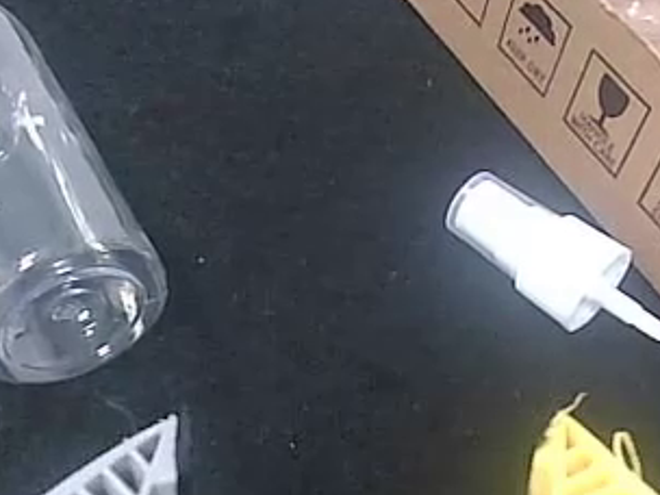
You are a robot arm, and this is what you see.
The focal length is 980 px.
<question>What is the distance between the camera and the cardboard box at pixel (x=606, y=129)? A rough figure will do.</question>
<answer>25 cm</answer>
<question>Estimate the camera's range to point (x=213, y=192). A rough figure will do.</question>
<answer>26 cm</answer>
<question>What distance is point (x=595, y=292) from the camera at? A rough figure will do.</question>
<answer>23 cm</answer>
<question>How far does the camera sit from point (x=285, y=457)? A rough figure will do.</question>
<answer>21 cm</answer>
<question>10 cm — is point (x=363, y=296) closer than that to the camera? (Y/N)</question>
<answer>N</answer>
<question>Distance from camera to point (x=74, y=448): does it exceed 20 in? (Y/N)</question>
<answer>N</answer>
